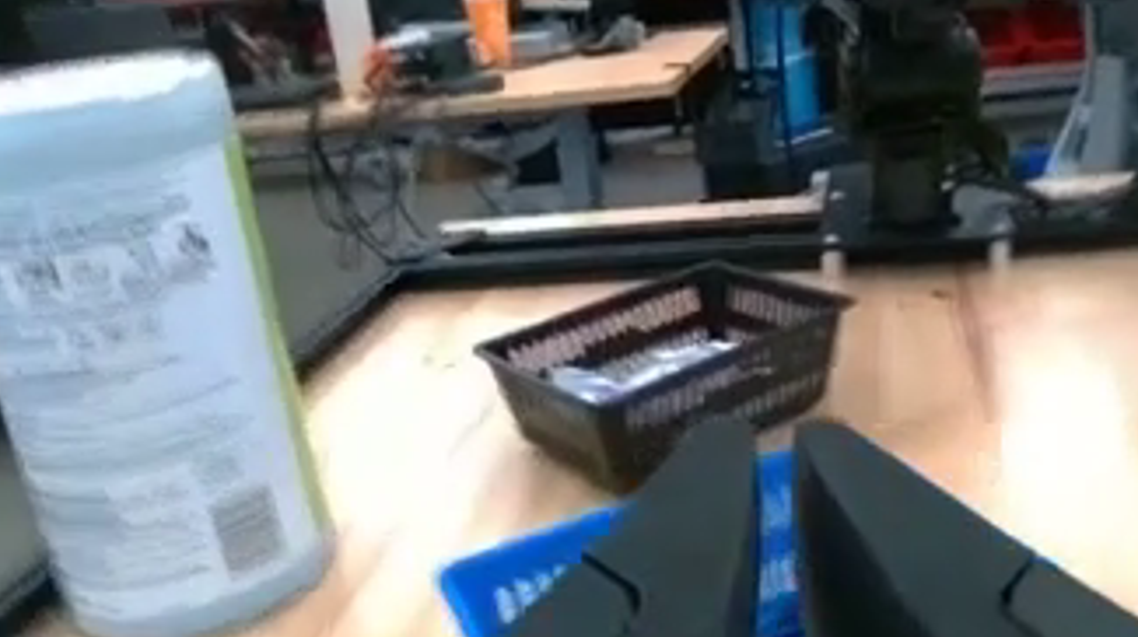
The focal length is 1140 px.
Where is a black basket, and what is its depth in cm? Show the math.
Location: (754, 386)
Edge pixels: (520, 429), (843, 313)
Span in the image = √((843 - 520)² + (429 - 313)²) = 343 px
Physical span ≈ 16.4 cm
Distance from the camera = focal length · physical span / span in the image = 1140 · 16.4 / 343 = 54.5 cm
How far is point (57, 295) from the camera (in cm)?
38.9
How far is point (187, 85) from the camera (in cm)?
40.5
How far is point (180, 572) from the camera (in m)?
0.427
